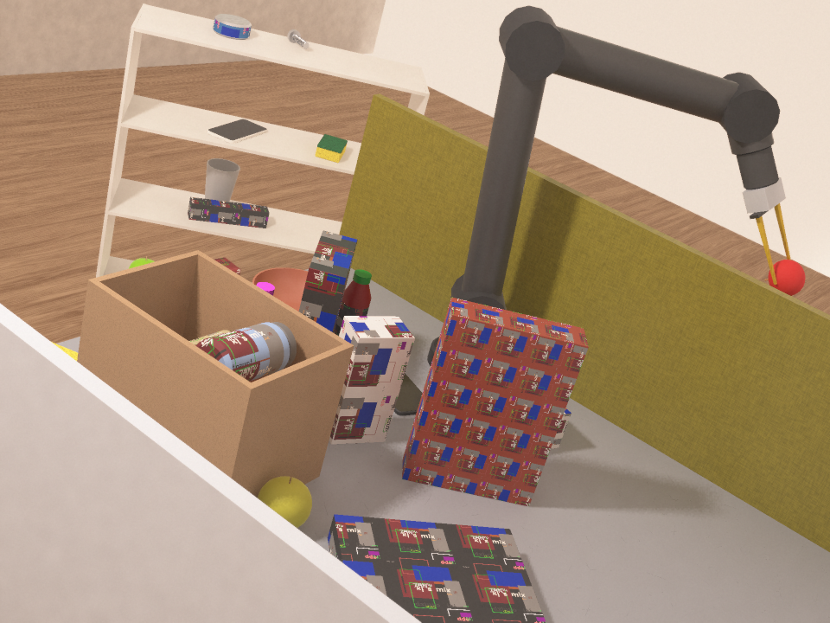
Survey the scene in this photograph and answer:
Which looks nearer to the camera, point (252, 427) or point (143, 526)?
point (143, 526)

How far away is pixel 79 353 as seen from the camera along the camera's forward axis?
1547mm

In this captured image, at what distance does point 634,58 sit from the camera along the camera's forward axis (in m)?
1.76

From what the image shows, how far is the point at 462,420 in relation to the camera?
161.6 centimetres

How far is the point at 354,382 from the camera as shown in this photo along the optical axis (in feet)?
5.42

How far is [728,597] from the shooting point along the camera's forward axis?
5.296 ft

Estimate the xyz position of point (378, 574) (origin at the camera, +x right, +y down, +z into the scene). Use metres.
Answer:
(-0.045, 0.324, 1.404)

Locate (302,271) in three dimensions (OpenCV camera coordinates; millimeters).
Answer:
(-206, -73, 2073)

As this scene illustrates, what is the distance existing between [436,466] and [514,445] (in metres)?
0.12

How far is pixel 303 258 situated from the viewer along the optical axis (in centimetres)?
431.8

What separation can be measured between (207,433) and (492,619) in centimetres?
42.1

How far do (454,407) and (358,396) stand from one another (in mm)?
152

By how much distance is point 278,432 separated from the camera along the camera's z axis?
1.47m

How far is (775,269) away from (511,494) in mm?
628

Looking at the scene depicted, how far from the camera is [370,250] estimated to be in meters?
2.21

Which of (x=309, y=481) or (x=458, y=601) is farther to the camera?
(x=309, y=481)

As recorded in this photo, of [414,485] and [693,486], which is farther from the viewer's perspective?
[693,486]

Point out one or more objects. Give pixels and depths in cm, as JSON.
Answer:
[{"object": "box", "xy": [493, 401], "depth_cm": 160.2}]
